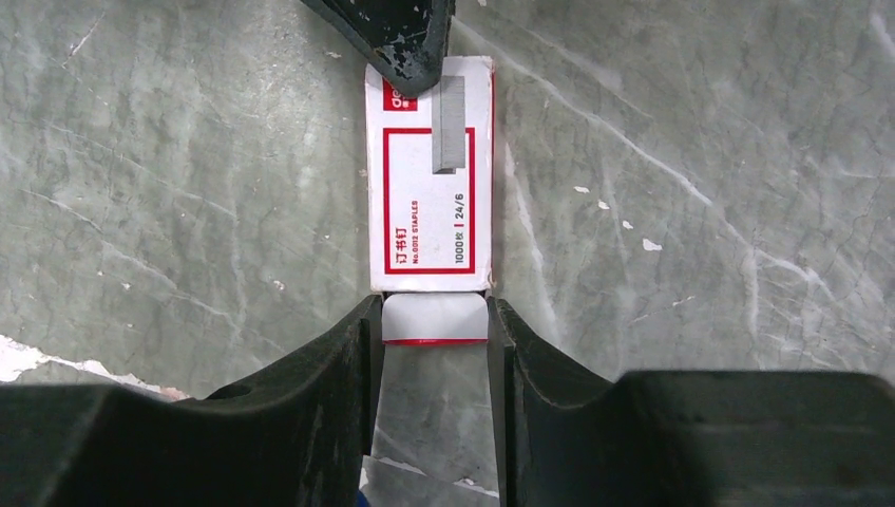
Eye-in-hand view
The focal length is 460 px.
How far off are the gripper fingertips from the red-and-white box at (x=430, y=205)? 3.5 centimetres
